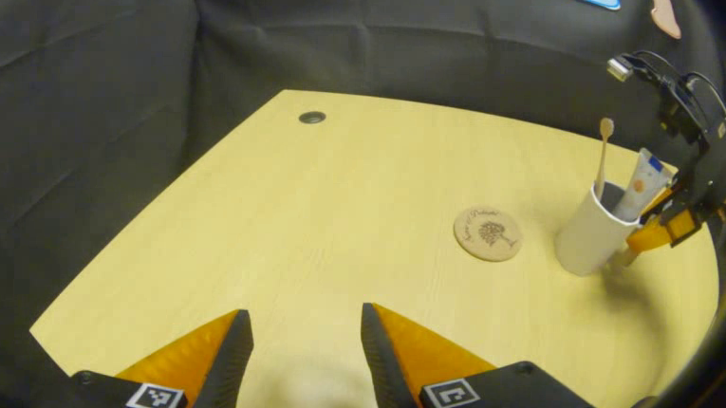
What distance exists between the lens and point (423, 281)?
1.139 feet

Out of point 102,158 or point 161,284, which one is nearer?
point 161,284

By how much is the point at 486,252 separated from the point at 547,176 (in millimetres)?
268

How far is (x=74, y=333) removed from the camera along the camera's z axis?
21.1 centimetres

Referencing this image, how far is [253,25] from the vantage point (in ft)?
2.488

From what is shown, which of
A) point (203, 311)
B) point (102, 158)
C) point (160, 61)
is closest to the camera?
point (203, 311)

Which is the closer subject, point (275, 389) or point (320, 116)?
point (275, 389)

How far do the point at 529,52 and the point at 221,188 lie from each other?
847mm

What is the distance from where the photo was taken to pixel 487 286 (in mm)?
338

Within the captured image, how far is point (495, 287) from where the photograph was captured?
0.335 metres

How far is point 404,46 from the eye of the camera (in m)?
0.728

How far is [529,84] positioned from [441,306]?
0.728 metres

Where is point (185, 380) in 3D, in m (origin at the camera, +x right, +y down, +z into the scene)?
(-0.056, 0.072, 0.073)

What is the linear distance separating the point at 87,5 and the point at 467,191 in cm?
101.1

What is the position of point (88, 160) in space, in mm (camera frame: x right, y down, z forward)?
(-705, -117, 535)

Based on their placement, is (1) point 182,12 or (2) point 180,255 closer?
(2) point 180,255

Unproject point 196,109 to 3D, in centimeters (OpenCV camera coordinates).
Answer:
(-59.1, -38.9, 91.9)

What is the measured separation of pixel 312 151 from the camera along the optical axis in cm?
54.7

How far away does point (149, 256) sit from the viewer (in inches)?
13.09

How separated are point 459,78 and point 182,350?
2.852 feet

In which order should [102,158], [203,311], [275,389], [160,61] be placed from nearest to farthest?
[275,389]
[203,311]
[102,158]
[160,61]

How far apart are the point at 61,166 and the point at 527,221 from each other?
0.992 metres

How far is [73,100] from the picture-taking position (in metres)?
0.435
